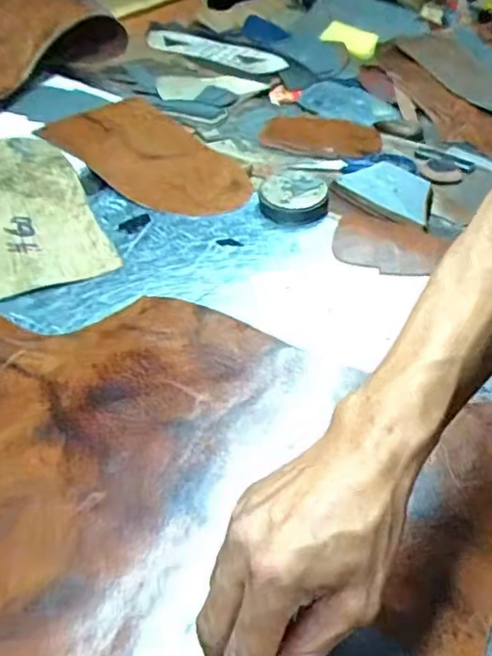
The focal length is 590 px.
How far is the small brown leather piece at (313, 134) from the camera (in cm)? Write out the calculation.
Endpoints: (262, 129), (381, 145)
Actual span ≈ 17.5 cm
Span in the image = √((381 - 262)² + (145 - 129)²) = 120 px
Distance = focal length × actual span / span in the image = 590 × 17.5 / 120 = 86.0 cm
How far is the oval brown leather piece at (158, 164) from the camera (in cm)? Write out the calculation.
Endpoints: (39, 133), (252, 192)
Actual span ≈ 27.6 cm
Span in the image = √((252 - 39)² + (192 - 133)²) = 221 px
Distance = focal length × actual span / span in the image = 590 × 27.6 / 221 = 73.7 cm
